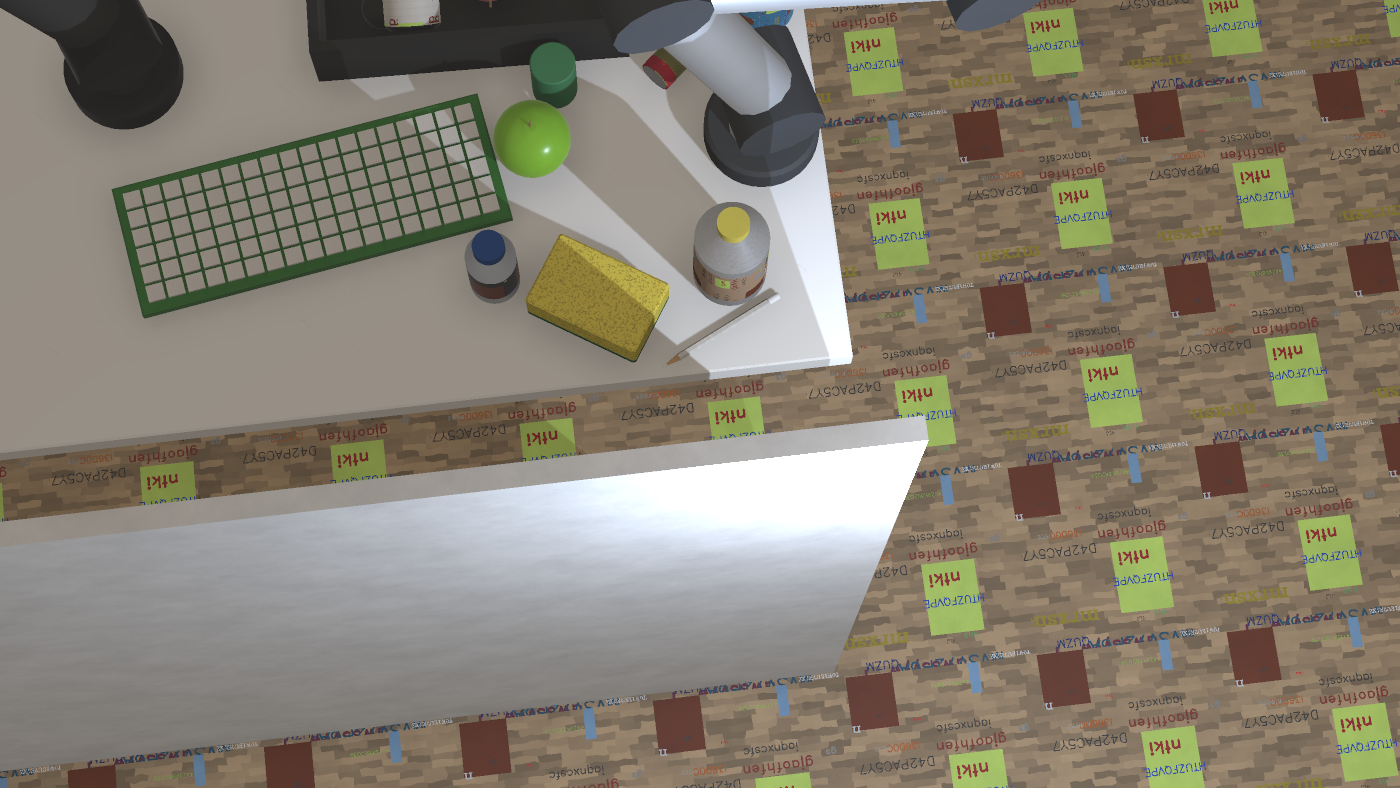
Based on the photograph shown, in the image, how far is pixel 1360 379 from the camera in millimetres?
3349

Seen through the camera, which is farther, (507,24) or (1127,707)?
(1127,707)

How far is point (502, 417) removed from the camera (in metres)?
3.320

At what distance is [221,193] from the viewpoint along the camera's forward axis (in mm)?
2516

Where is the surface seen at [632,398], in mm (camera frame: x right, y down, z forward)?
(-84, 6, 3329)

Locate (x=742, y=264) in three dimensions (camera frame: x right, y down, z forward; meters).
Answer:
(0.038, -0.117, 2.411)

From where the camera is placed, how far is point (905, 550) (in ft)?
10.777

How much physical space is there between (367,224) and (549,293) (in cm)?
19.0

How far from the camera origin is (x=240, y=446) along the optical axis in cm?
330.6

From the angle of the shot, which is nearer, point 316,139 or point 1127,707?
point 316,139

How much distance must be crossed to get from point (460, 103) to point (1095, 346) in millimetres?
1110

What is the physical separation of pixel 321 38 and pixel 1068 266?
1.208 m

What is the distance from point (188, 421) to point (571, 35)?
509mm

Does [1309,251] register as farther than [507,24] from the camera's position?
Yes

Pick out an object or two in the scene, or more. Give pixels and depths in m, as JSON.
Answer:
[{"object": "bottle", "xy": [492, 267], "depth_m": 2.427}, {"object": "pencil", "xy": [724, 328], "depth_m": 2.500}]

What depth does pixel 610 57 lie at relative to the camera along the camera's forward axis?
257.3 centimetres

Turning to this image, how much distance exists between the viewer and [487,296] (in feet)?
8.165

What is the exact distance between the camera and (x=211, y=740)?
10.385 ft
